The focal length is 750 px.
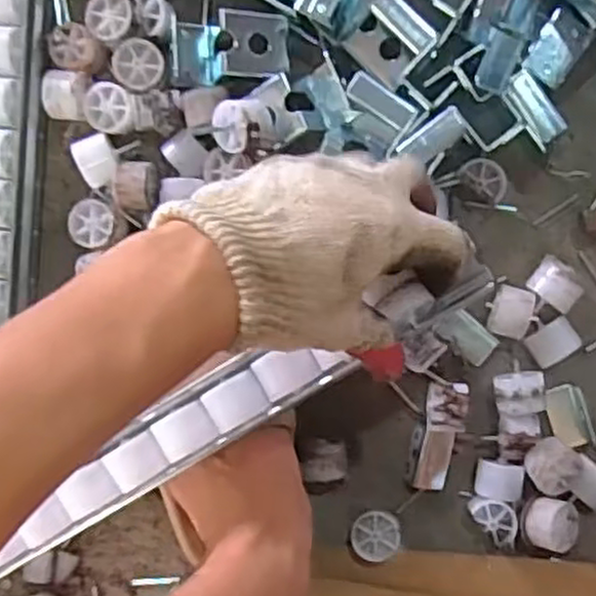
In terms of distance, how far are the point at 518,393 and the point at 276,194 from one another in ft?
0.85

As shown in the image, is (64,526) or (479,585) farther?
(479,585)

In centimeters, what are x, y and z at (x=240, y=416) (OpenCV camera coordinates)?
(-3.1, 6.8, 43.0)

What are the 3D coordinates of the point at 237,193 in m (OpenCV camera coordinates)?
(-0.025, -0.045, 0.335)

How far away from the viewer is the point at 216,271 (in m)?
0.30

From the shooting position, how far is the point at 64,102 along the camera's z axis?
1.820 feet

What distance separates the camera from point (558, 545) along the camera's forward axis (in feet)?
1.64

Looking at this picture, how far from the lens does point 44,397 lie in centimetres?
27.0

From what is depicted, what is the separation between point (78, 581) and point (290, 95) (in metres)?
0.40

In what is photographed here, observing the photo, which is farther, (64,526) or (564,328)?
(564,328)

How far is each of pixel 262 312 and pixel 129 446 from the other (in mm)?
180

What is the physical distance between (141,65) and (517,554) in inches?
17.48

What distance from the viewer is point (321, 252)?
32.0 cm

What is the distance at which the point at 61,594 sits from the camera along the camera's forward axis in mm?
589

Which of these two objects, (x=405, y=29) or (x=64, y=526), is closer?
(x=64, y=526)

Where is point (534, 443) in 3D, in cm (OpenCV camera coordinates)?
(16.5, 10.1, 50.5)

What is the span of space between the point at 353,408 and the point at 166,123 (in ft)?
0.80

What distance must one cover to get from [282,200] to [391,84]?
237 millimetres

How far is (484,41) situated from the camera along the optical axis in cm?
51.3

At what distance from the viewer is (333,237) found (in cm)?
32.4

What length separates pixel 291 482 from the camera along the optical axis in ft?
1.57
